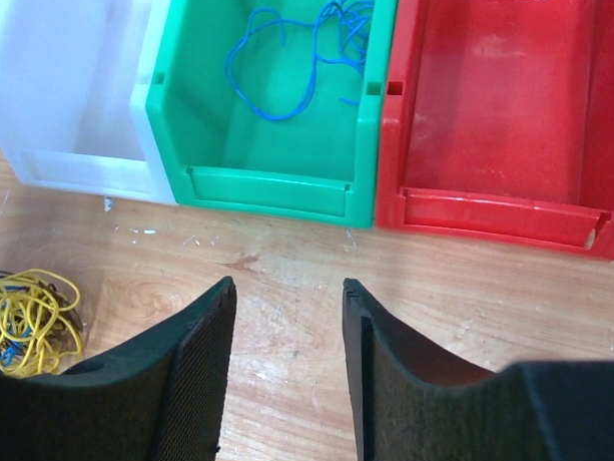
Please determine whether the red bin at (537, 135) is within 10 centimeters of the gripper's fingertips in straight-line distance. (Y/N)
N.
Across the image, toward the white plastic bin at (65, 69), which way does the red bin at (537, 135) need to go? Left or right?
left
